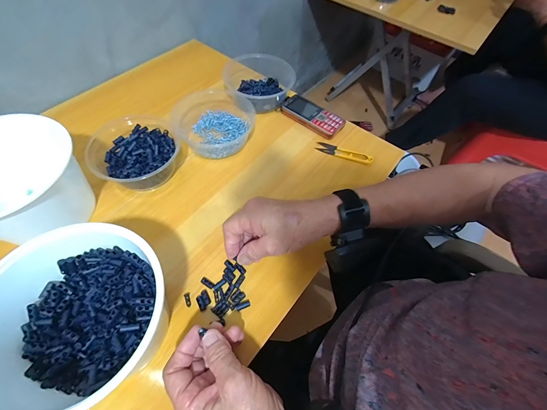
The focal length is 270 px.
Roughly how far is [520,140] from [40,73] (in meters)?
1.332

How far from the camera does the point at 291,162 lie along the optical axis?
1.615ft

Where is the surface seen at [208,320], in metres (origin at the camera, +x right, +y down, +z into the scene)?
(-0.082, 0.147, 0.343)

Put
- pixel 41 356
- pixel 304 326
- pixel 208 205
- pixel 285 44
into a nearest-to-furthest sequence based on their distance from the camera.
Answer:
1. pixel 41 356
2. pixel 208 205
3. pixel 304 326
4. pixel 285 44

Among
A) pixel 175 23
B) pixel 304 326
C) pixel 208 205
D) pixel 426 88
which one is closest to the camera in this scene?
pixel 208 205

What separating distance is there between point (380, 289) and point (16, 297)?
0.462m

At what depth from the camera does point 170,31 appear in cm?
65.5

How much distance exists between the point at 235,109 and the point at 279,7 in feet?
1.831

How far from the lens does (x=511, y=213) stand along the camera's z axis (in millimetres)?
275

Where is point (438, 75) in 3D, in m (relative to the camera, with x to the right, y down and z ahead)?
(0.768, -0.605, 1.254)

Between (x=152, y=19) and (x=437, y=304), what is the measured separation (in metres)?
0.768

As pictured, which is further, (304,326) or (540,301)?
(304,326)

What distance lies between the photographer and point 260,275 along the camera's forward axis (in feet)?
1.241

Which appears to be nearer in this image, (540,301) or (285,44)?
(540,301)

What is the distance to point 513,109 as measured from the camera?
81.1 centimetres

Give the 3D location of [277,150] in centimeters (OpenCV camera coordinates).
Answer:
(0.7, -10.3, 50.7)

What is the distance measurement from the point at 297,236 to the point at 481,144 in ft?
3.395

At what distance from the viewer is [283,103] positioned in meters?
0.572

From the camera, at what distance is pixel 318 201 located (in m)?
0.325

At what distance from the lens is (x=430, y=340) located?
28.2 centimetres

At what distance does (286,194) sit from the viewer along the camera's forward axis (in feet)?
1.508

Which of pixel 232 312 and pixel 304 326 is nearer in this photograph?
pixel 232 312

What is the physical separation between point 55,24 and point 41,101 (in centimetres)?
14.5
